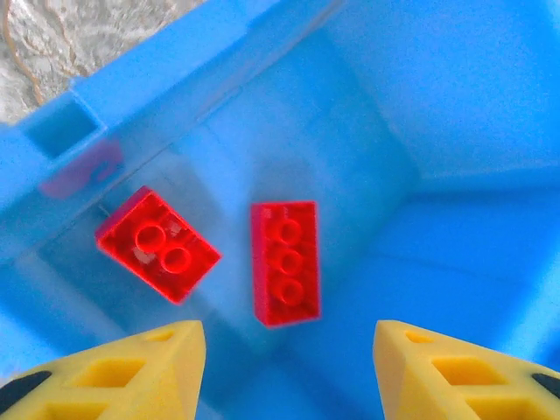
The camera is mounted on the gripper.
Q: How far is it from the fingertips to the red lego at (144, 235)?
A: Around 3.6 in
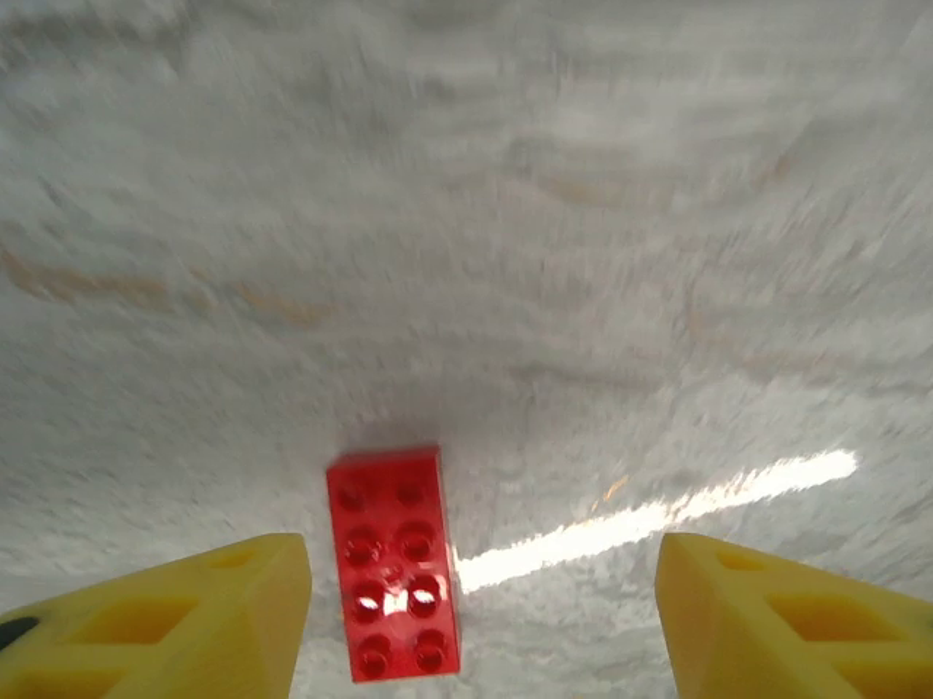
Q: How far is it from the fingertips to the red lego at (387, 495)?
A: Around 2.9 in
